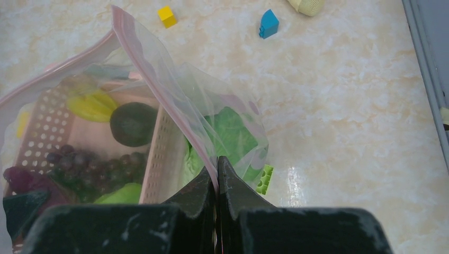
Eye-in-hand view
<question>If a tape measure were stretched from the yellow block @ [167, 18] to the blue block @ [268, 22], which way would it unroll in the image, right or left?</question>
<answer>right</answer>
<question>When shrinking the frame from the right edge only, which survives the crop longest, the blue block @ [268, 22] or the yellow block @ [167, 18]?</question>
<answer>the yellow block</answer>
